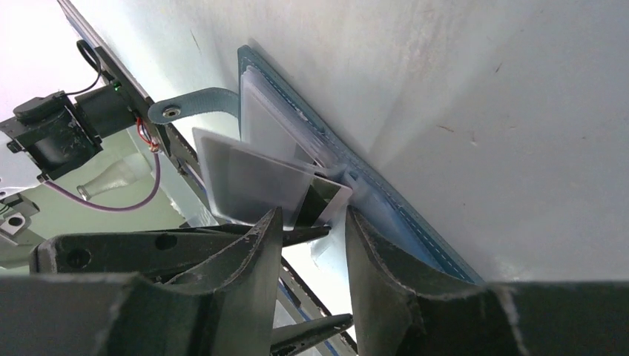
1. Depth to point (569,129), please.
6.6 cm.
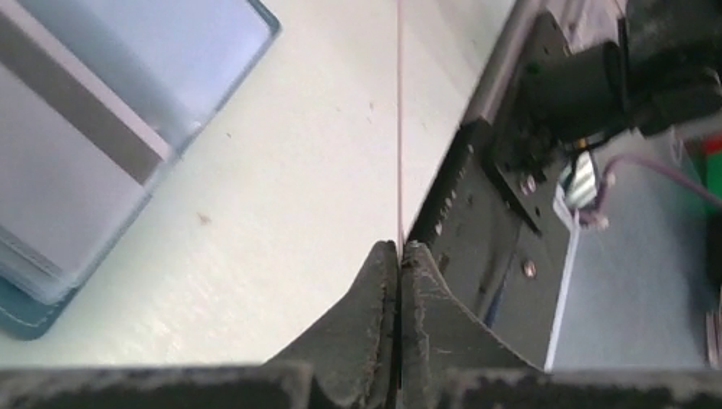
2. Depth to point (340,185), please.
28.4 cm.
